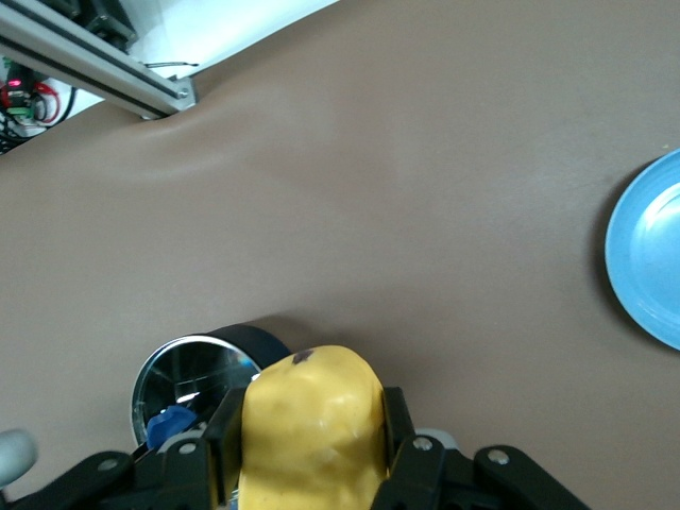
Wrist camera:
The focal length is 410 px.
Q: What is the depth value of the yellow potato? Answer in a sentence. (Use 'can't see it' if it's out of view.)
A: The camera is 0.126 m from the yellow potato.
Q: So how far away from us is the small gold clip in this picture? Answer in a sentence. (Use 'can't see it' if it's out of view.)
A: can't see it
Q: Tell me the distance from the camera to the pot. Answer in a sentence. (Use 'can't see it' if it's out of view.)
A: Its depth is about 0.439 m.
